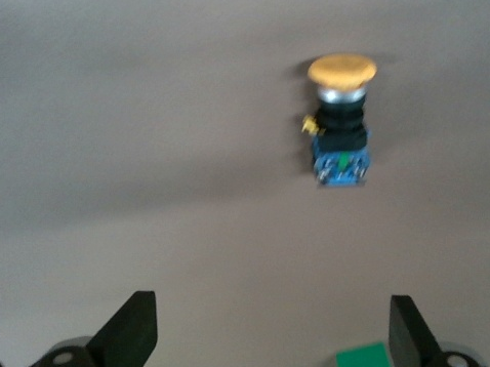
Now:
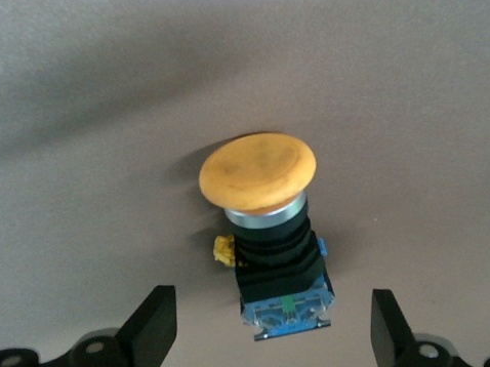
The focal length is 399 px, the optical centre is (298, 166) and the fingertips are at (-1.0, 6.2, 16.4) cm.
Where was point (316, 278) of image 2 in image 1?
[362, 146]
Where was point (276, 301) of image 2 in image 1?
[337, 156]
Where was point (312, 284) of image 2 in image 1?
[360, 148]
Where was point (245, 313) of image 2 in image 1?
[316, 163]
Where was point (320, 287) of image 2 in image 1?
[364, 152]
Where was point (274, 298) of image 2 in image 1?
[336, 153]
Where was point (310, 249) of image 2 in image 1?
[361, 127]
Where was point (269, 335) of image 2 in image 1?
[327, 185]
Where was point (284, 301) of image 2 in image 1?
[341, 158]
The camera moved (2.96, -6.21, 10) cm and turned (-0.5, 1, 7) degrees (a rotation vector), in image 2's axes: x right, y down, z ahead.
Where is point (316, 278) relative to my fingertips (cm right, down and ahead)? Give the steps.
In image 1: (362, 146)
Lens distortion: small
With the camera's turn undone = (362, 146) rotated by (0.5, -1, -7) degrees = (352, 135)
Parallax in y = 135 - 278 = -143 px
Pixels from centre = 135 - 166 = -31 px
Depth = (focal length · move down - pixels from centre · move ahead) / parallax = (399 · (-6.21) - (-31) · 10) / (-143) = (-2477.79 - (-310)) / (-143) = -2167.79 / (-143) = 15.2 cm
Right of the camera = (x - centre x) · depth / focal length = (316 - 298) · 15.2 / 399 = 0.7 cm
Down from the camera = (y - centre y) · depth / focal length = (278 - 166) · 15.2 / 399 = 4.3 cm
Offset = (right, down, depth) - fingertips = (0.7, 4.3, 15.2) - (-1.0, 6.2, 16.4) = (1.7, -1.9, -1.2) cm
Between the fingers? no
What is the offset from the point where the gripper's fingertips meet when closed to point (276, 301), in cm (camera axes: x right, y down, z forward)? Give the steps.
In image 1: (337, 156)
Lens distortion: small
With the camera's turn undone = (337, 156) rotated by (0.5, -1, -7) degrees = (328, 148)
Parallax in y = 148 - 301 = -153 px
Pixels from centre = 148 - 166 = -18 px
Depth = (focal length · move down - pixels from centre · move ahead) / parallax = (399 · (-6.21) - (-18) · 10) / (-153) = (-2477.79 - (-180)) / (-153) = -2297.79 / (-153) = 15.0 cm
Right of the camera = (x - centre x) · depth / focal length = (276 - 298) · 15.0 / 399 = -0.8 cm
Down from the camera = (y - centre y) · depth / focal length = (301 - 166) · 15.0 / 399 = 5.1 cm
Offset = (right, down, depth) - fingertips = (-0.8, 5.1, 15.0) - (-1.0, 6.2, 16.4) = (0.2, -1.1, -1.4) cm
Between the fingers? maybe
